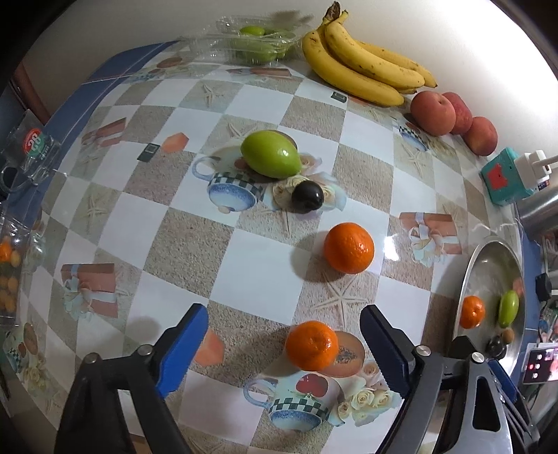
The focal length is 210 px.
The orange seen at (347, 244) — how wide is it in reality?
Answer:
roughly 39 millimeters
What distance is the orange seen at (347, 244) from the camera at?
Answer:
roughly 145 millimeters
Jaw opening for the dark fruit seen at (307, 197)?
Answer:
roughly 27 millimeters
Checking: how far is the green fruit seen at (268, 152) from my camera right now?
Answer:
roughly 159 millimeters
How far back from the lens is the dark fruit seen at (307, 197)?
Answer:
roughly 166 millimeters
